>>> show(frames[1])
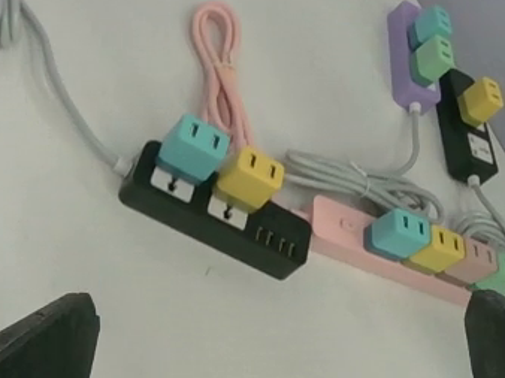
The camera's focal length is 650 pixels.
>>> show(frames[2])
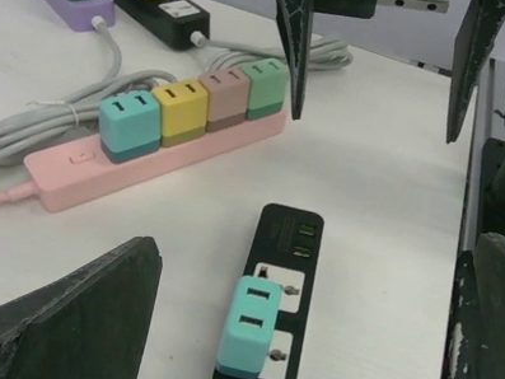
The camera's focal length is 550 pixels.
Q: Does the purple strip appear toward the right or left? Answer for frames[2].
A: Left
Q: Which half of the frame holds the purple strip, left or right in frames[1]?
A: Right
